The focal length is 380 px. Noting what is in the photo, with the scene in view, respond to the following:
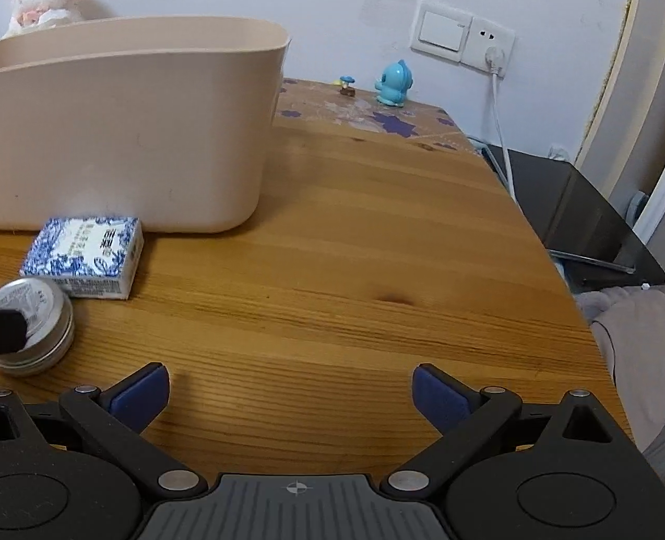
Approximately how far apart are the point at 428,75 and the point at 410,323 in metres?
0.501

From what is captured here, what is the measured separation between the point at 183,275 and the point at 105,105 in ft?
0.337

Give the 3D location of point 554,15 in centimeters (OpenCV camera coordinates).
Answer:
(38.5, -42.4, 47.7)

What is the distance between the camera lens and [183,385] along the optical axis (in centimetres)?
15.8

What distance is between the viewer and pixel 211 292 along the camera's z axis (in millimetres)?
203

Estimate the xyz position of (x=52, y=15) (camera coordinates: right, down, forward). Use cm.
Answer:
(-37.6, -36.4, 35.3)

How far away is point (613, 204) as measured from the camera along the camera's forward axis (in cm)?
67.3

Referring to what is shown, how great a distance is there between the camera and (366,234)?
27.1cm

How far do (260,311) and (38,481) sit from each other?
158 millimetres

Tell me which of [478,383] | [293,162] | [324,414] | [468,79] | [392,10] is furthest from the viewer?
[468,79]

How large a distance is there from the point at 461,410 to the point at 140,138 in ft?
0.595

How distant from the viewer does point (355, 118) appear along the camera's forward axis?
0.458 m

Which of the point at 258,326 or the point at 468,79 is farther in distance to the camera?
the point at 468,79

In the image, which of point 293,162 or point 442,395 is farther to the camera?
point 293,162

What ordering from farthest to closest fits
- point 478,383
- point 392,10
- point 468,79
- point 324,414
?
1. point 468,79
2. point 392,10
3. point 478,383
4. point 324,414

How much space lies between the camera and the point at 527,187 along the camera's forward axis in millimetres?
505

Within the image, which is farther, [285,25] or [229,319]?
[285,25]

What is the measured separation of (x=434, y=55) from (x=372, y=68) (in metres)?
0.104

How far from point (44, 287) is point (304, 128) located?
1.037ft

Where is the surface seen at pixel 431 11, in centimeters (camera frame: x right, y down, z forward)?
(16.1, -39.3, 49.3)

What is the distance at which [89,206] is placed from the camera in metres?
0.192

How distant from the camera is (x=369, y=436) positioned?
159 millimetres

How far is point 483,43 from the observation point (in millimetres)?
520
